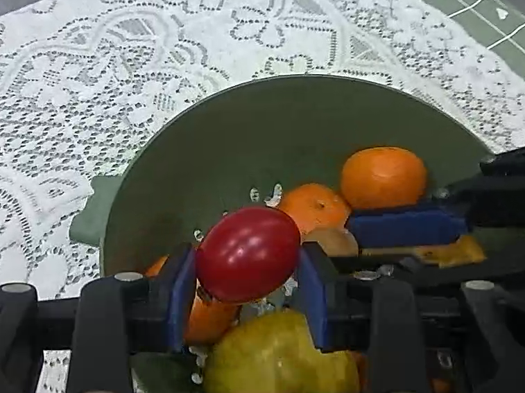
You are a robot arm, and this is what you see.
Q1. From this photo, how wide is the red fruit at [251, 249]?
A. 0.033 m
B. 0.022 m
C. 0.049 m
A1. A.

Q2. Which is closer to the camera if you compare the orange at [379, 177] and the red fruit at [251, 249]?
A. the orange
B. the red fruit
A2. B.

Q3. Taking depth into account, what's the distance between the red fruit at [251, 249] and the yellow fruit at [270, 355]?
A. 0.075 m
B. 0.035 m
A3. A.

Q4. Estimate the camera's range to the yellow fruit at [270, 355].
A. 0.195 m
B. 0.099 m
A4. A.

